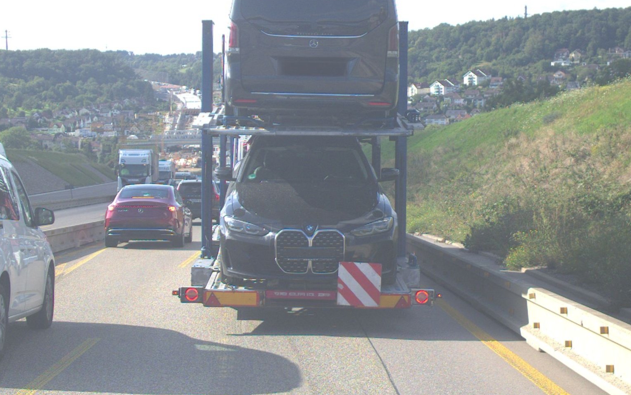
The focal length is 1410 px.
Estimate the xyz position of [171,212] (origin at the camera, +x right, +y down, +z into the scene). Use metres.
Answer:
(-3.24, 0.33, 31.59)

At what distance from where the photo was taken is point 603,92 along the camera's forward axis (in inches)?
2770

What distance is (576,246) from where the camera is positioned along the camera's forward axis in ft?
74.5

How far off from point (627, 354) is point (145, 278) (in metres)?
12.7

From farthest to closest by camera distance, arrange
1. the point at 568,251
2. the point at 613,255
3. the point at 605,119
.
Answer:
1. the point at 605,119
2. the point at 568,251
3. the point at 613,255

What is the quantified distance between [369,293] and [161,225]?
18.0 m

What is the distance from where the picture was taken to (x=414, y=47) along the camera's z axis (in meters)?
14.5

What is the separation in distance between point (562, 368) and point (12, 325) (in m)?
4.59

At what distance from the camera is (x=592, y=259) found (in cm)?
1954

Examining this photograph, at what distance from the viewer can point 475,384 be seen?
10.6 m

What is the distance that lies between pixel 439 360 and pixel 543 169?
4168 cm

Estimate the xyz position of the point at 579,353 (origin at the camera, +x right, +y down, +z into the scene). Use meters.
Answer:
(2.16, 1.26, 11.56)

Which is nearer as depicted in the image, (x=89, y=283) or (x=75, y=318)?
(x=75, y=318)

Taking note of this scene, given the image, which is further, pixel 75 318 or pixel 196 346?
pixel 75 318

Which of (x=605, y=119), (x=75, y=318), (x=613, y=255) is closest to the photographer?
(x=75, y=318)

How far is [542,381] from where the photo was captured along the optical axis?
10857 millimetres

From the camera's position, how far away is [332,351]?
42.0 feet

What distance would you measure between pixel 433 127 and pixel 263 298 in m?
2.53

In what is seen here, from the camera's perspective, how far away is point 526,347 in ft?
43.1

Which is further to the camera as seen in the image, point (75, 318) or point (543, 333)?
point (75, 318)

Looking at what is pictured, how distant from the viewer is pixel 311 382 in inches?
421

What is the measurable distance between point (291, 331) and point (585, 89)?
63477 mm

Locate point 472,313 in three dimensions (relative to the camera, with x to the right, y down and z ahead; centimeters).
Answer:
(181, 132, 1625)
